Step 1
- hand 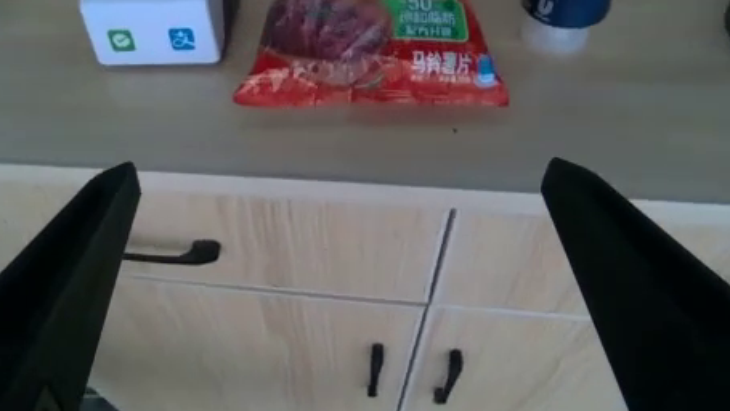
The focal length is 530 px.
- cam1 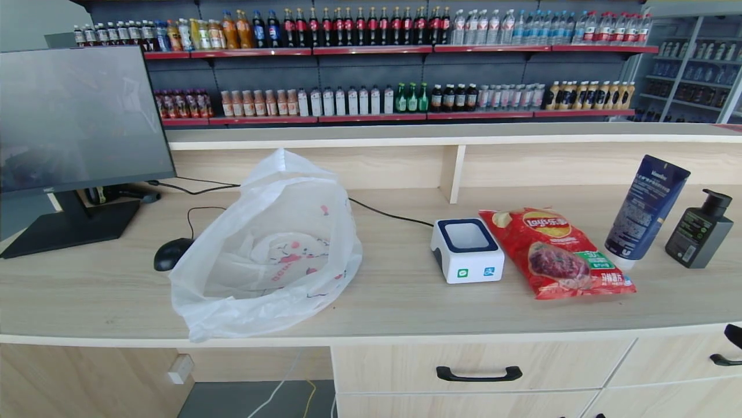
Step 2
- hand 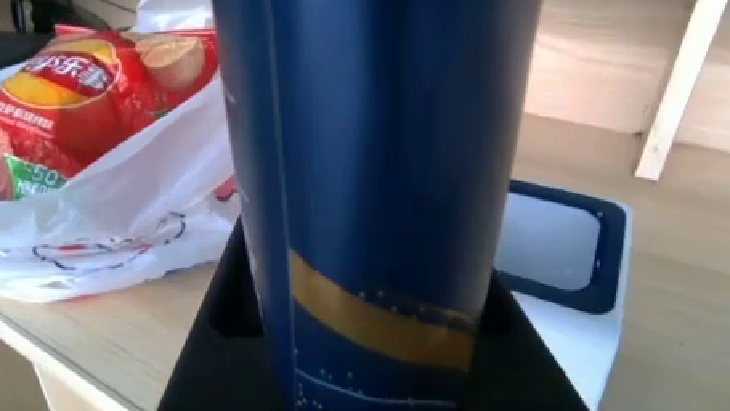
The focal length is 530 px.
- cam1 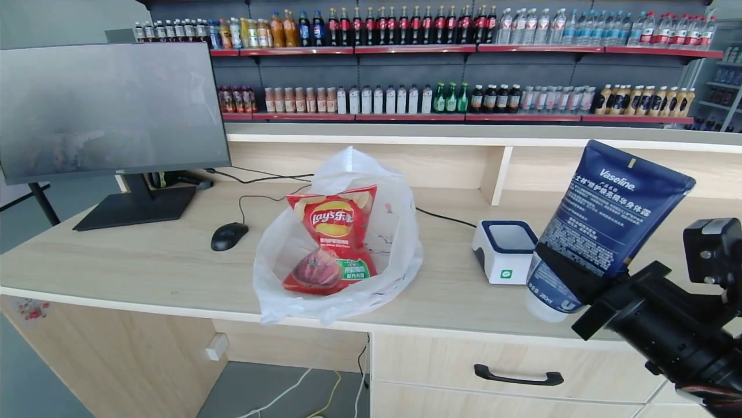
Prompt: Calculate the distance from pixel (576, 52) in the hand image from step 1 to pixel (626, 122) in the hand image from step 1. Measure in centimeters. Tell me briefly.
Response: Best guess: 6.6 cm.

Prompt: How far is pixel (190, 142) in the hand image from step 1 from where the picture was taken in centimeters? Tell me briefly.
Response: I'd estimate 31.4 cm.

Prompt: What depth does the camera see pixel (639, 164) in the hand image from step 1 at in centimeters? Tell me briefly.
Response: The camera is 30.9 cm from pixel (639, 164) in the hand image from step 1.

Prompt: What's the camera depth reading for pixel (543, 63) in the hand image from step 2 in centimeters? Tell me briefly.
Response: About 55.2 cm from the camera.

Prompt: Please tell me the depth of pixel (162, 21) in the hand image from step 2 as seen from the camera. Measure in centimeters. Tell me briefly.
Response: It's 41.2 cm away.

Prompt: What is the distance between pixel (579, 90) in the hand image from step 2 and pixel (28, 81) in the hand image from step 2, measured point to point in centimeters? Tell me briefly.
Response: Around 48.8 cm, point to point.

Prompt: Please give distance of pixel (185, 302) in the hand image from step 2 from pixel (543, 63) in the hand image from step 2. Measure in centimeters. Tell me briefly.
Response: Looks like 43.3 cm.

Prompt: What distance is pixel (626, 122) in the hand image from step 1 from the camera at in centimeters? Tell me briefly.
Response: 32.7 cm from the camera.

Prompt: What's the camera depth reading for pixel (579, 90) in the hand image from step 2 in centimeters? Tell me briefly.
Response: Pixel (579, 90) in the hand image from step 2 sits about 54.7 cm away.

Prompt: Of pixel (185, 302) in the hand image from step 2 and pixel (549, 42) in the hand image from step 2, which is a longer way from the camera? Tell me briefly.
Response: Pixel (549, 42) in the hand image from step 2, I'd say.

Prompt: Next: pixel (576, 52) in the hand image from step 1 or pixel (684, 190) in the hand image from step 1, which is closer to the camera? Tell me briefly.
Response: Pixel (684, 190) in the hand image from step 1 is nearer.

